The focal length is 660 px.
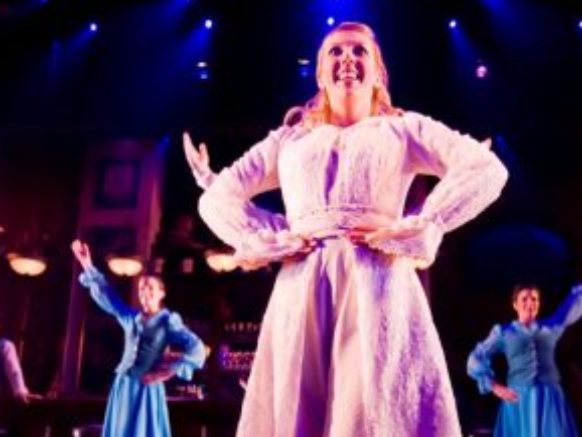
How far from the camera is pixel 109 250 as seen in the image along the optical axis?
37.5 ft

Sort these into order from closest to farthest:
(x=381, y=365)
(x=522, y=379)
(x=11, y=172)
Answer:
(x=381, y=365) → (x=522, y=379) → (x=11, y=172)

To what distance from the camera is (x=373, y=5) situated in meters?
8.69

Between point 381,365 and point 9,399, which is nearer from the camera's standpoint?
point 381,365

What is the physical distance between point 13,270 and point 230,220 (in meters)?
10.6

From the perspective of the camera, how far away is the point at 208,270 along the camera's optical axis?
1157 centimetres

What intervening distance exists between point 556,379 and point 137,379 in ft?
10.4

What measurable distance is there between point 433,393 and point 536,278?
39.2ft

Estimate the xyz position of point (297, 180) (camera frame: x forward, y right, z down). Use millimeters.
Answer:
(1749, 23, -88)

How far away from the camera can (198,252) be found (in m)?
11.6

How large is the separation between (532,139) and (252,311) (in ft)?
19.1

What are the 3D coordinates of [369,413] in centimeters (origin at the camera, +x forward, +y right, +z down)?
(135, 17, 42)

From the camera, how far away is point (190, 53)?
987 centimetres

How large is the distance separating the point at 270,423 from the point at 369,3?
25.8 ft

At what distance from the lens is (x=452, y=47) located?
9.45 m

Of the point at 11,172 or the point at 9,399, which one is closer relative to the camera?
the point at 9,399

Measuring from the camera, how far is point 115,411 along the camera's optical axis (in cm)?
489

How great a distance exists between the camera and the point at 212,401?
7421 millimetres

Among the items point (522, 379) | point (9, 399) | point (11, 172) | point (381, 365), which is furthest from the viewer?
point (11, 172)

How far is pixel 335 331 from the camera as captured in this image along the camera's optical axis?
1496 millimetres

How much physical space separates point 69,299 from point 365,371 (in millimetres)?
10543

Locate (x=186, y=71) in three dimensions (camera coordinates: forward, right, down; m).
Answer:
(10.26, -1.50, -2.08)
